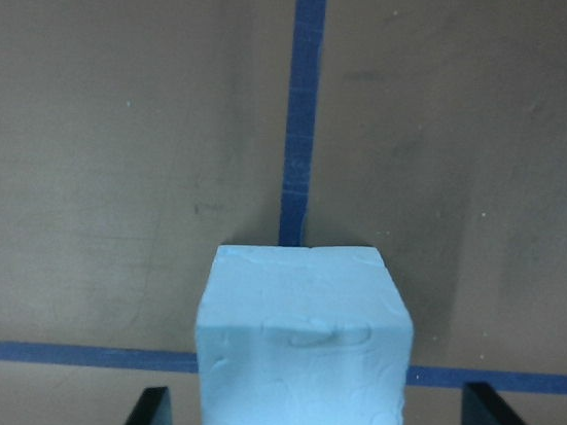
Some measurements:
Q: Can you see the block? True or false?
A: true
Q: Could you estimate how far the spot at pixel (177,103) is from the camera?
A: 16.8 centimeters
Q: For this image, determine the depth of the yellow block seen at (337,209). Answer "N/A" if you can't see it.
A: N/A
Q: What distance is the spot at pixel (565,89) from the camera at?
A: 16.7 centimeters
